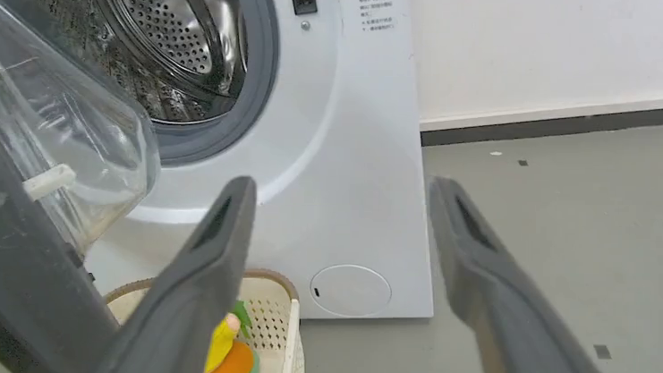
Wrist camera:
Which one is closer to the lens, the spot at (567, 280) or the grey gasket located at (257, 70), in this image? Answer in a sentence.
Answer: Of the spot at (567, 280) and the grey gasket located at (257, 70), nearest the camera position is the grey gasket located at (257, 70).
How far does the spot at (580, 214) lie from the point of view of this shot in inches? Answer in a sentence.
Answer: From the viewpoint of this photo, the spot at (580, 214) is 31.0 in away.
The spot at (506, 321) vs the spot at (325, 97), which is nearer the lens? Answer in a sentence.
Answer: Of the spot at (506, 321) and the spot at (325, 97), the one in front from the camera's view is the spot at (506, 321).
